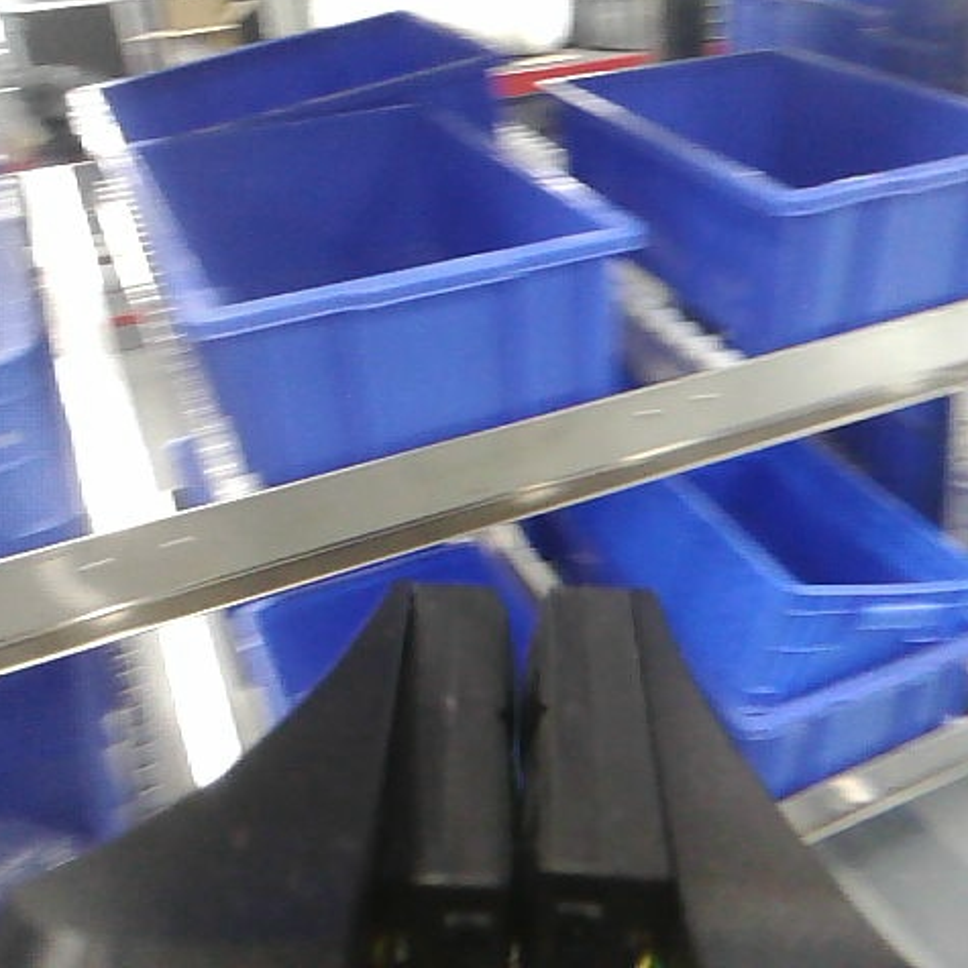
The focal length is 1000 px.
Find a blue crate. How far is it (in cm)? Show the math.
Position in the image: (384, 294)
Opposite edges: (176, 322), (615, 212)
Size in the image = √((615 − 176)² + (322 − 212)²) = 453 px
Actual size ≈ 35.5 cm
Distance from the camera = focal length × actual size / size in the image = 1000 × 35.5 / 453 = 78.4 cm
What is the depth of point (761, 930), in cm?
6.5
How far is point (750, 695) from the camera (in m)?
1.128
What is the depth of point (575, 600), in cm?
11.4
